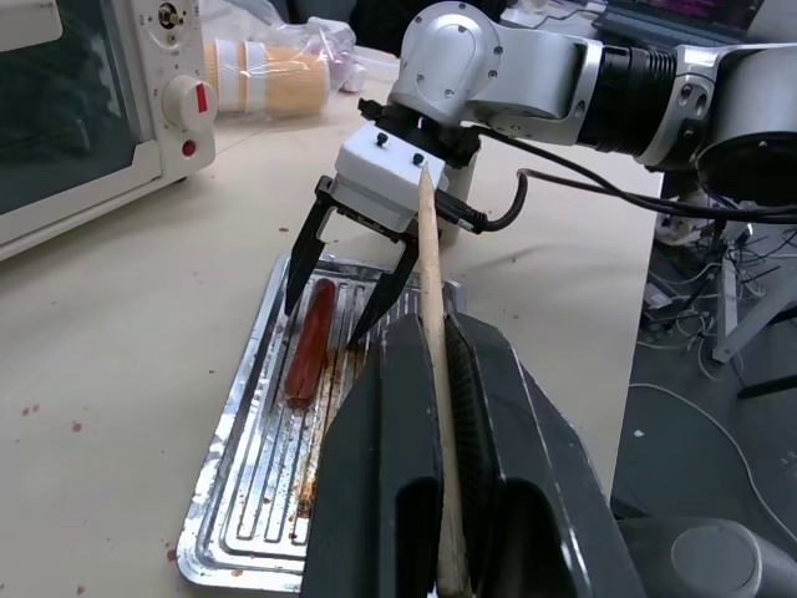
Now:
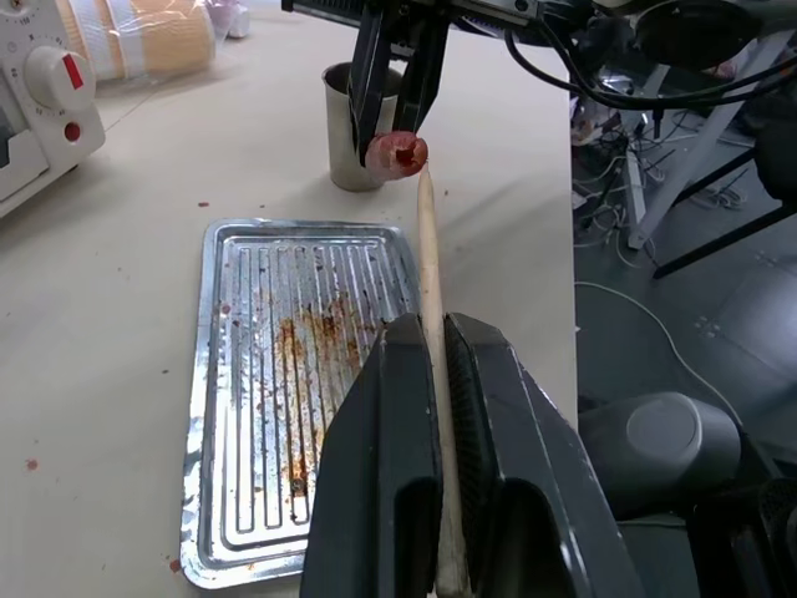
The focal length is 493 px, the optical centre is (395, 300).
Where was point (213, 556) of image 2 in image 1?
[208, 553]
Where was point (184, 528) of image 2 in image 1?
[188, 520]
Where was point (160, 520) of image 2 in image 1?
[169, 505]
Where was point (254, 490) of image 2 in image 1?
[263, 500]
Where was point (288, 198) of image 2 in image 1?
[362, 239]
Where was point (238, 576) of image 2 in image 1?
[226, 578]
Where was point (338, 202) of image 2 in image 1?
hidden
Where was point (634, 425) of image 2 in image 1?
[680, 544]
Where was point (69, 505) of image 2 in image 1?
[94, 472]
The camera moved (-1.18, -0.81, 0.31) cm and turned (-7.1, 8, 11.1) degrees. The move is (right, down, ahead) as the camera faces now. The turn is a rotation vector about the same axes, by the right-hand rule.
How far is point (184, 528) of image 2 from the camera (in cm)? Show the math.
In image 1: (188, 520)
Lens distortion: small
With the camera's turn undone = (188, 520) rotated by (7.1, -8, -11.1) degrees = (158, 504)
Disparity in x = 158 − 184 = -26 px
Pixels from centre = 158 − 395 = -237 px
Depth = (focal length × move right − pixels from centre × move ahead) / disparity = (493 × (-1.18) − (-237) × 0.31) / (-26) = (-581.74 − (-73.47)) / (-26) = -508.27 / (-26) = 19.5 cm
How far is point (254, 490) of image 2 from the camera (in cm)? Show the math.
In image 1: (263, 500)
Lens distortion: small
With the camera's turn undone = (263, 500) rotated by (7.1, -8, -11.1) degrees = (230, 467)
Disparity in x = 230 − 254 = -24 px
Pixels from centre = 230 − 395 = -165 px
Depth = (focal length × move right − pixels from centre × move ahead) / disparity = (493 × (-1.18) − (-165) × 0.31) / (-24) = (-581.74 − (-51.15)) / (-24) = -530.59 / (-24) = 22.1 cm
